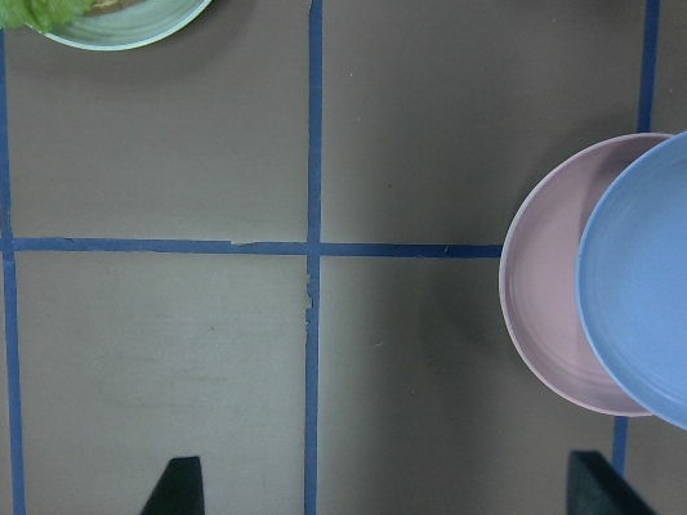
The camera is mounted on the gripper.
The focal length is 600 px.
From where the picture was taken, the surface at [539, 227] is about 445 millimetres away.
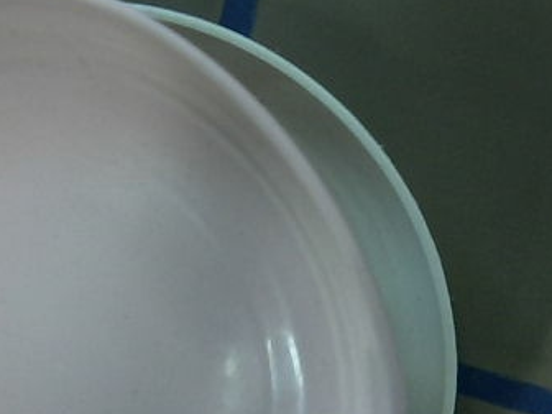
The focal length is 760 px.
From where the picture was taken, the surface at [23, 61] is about 173 millimetres away.
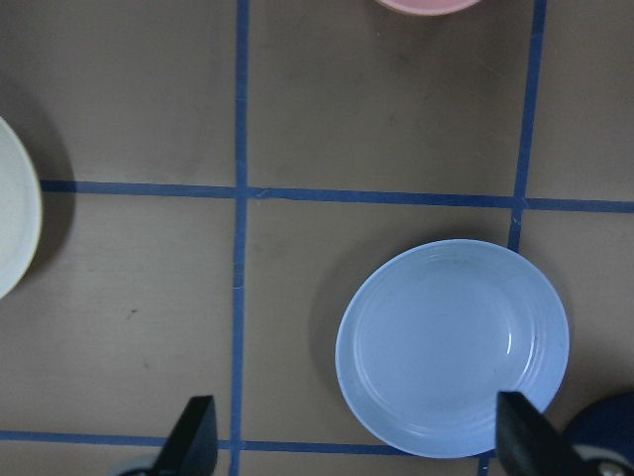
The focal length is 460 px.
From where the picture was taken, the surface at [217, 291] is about 410 millimetres away.
